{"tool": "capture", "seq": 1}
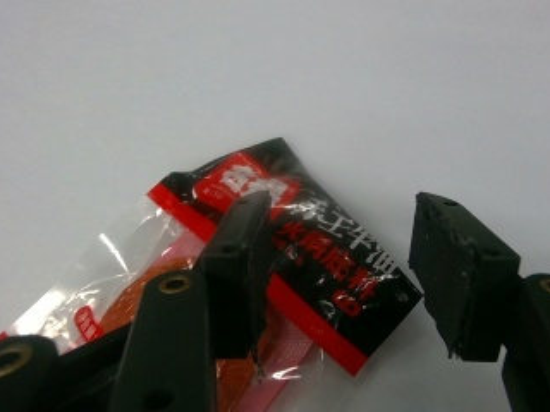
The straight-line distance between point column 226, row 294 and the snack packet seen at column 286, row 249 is 7 cm.
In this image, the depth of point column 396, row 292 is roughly 13 cm.
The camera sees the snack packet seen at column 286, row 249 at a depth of 14 cm.
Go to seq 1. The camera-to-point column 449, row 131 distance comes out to 18 cm.
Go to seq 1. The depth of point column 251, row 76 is 22 cm.
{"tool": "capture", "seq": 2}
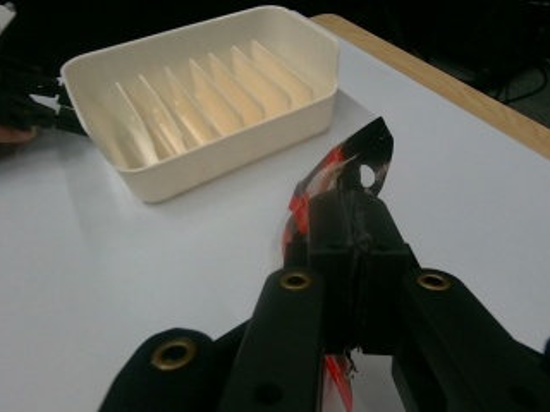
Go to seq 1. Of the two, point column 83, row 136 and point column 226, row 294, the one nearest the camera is point column 226, row 294.
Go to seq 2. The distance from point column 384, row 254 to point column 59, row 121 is 41 cm.
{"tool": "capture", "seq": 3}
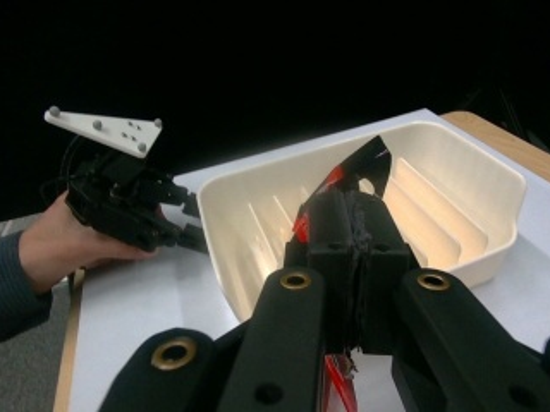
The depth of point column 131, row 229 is 33 cm.
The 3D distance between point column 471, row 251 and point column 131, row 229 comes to 28 cm.
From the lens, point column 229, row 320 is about 32 cm away.
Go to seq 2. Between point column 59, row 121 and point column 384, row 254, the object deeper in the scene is point column 59, row 121.
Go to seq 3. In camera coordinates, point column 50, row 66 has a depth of 90 cm.
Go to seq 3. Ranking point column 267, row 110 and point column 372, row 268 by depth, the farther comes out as point column 267, row 110.
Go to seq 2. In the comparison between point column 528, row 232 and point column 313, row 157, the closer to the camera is point column 528, row 232.
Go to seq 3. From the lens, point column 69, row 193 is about 33 cm away.
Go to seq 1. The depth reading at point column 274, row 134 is 20 cm.
